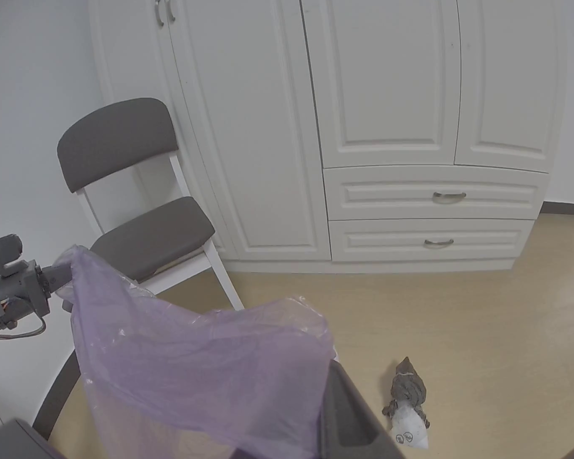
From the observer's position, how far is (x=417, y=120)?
1.631ft

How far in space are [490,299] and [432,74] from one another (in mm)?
769

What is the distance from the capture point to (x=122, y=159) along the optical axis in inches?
23.20

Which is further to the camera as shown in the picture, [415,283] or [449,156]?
[415,283]

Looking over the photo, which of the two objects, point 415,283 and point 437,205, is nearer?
point 437,205

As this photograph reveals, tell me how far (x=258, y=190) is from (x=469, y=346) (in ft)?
2.783

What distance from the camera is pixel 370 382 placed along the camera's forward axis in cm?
47.9

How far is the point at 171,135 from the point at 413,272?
1.011 metres

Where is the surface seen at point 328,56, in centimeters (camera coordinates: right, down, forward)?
(9.4, -44.7, 47.3)

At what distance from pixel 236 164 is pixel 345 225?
1.371 ft

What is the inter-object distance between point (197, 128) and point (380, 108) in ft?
1.829

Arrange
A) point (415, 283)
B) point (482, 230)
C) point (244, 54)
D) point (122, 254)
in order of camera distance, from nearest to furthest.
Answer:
point (122, 254)
point (244, 54)
point (482, 230)
point (415, 283)

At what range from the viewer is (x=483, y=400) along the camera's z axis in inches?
12.67

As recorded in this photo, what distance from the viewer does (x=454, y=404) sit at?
0.349 m

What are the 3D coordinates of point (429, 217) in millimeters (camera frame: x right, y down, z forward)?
(463, -48, 626)

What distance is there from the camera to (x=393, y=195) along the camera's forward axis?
62.5 cm

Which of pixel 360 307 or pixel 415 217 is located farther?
pixel 360 307

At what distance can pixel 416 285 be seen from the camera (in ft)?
2.365

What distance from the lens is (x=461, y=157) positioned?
0.505 meters

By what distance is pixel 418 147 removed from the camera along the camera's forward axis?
534 mm

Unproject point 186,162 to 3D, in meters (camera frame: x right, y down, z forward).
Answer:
(-0.363, -0.240, 0.743)

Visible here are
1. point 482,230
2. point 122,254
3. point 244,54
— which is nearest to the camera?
point 122,254

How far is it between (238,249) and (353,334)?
1.863 ft
